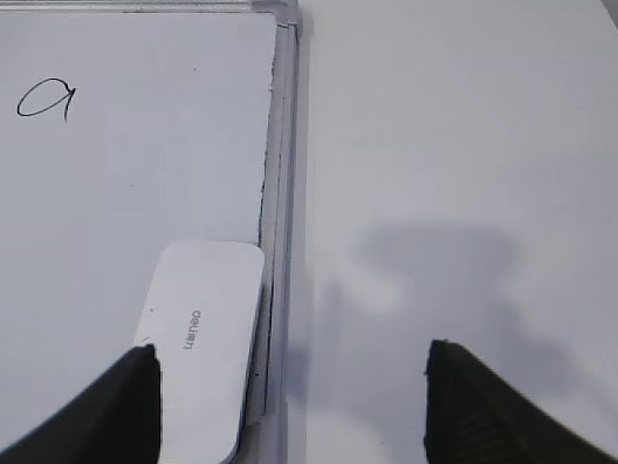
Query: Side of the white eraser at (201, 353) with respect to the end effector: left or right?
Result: Left
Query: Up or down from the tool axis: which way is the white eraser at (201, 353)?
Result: Down
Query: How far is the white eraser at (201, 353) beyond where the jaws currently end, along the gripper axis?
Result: 15.3 cm
